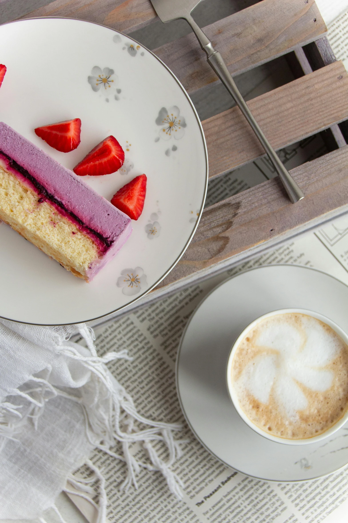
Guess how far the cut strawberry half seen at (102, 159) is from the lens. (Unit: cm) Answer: approx. 37.0 centimetres
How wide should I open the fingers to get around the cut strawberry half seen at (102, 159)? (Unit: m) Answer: approx. 0.020 metres
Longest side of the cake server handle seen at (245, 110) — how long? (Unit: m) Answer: approx. 0.144 metres
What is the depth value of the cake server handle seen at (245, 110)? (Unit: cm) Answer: approx. 37.8 centimetres
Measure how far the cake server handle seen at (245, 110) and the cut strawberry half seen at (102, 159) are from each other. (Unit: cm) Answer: approx. 10.2 centimetres
